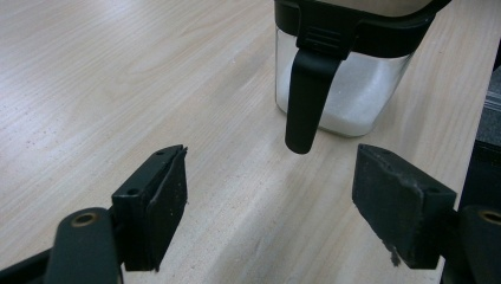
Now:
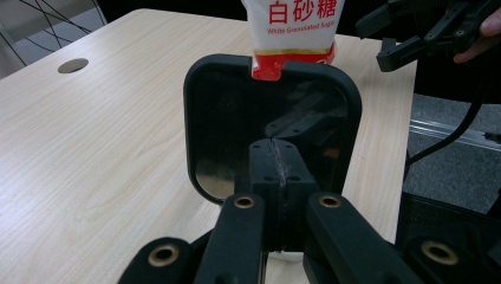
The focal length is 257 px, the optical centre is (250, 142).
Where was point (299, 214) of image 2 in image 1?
on the gripper
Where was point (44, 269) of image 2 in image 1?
[86, 117]
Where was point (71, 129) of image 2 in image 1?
[113, 10]
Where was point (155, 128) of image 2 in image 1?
[200, 13]
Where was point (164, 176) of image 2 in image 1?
[210, 53]
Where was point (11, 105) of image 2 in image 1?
out of view
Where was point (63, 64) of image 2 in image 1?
out of view
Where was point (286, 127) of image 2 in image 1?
out of view
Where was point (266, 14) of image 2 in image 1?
out of view
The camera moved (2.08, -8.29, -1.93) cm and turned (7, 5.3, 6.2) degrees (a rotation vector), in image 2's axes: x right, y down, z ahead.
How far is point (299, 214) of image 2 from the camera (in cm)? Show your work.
Same point in image 1: it moves with the camera, so can't triangulate
Estimated depth ≈ 8.1 cm
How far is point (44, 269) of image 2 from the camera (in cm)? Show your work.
Same point in image 1: (86, 117)
Lens distortion: small
Corrected for the turn = (86, 117) rotated by (-7, -5.3, -6.2) degrees = (50, 168)
Parallax in y = 168 − 269 = -101 px
Pixels from centre = 168 − 142 = 26 px
Depth = (focal length × move down − pixels from centre × move ahead) / parallax = (257 × (-8.29) − 26 × (-1.93)) / (-101) = (-2130.53 − (-50.18)) / (-101) = -2080.35 / (-101) = 20.6 cm
